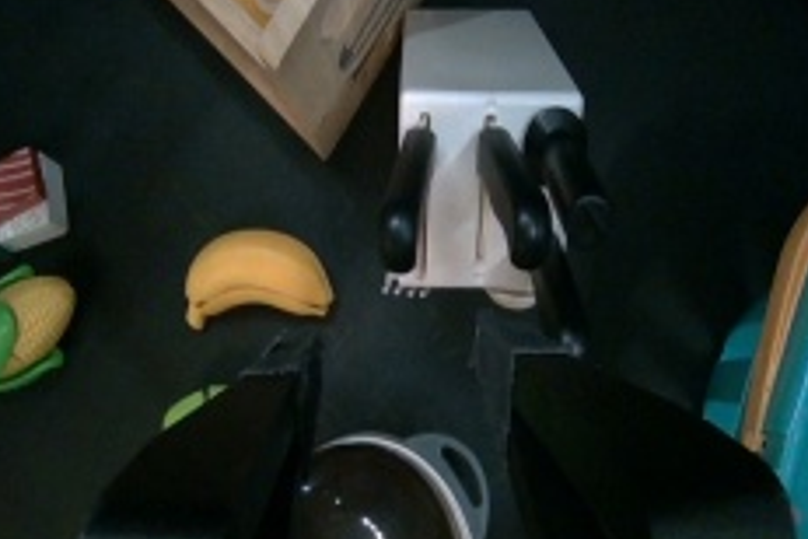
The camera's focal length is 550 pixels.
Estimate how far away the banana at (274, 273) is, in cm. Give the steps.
Actual size ≈ 8.3 cm
Edges: (186, 284), (325, 268)
Size in the image = √((325 − 186)² + (284 − 268)²) = 140 px
Distance = focal length × actual size ÷ size in the image = 550 × 8.3 ÷ 140 = 32.6 cm
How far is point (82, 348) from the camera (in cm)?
35.1
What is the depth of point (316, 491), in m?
0.270
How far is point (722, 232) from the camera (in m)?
0.317
